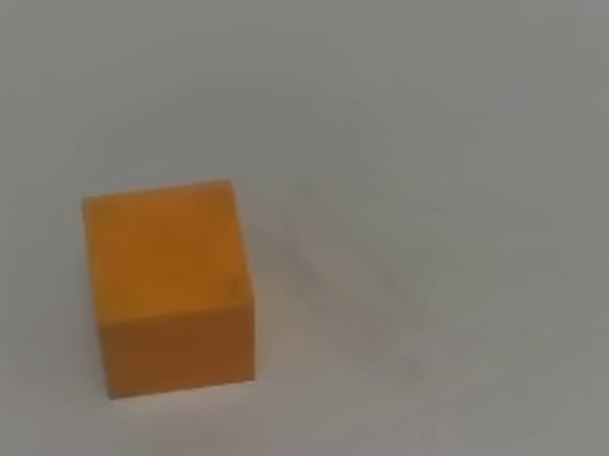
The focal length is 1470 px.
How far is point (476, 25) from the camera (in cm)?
47.0
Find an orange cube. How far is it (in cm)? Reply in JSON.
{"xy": [166, 248], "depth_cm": 36.6}
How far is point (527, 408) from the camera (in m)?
0.394
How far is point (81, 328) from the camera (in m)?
0.400
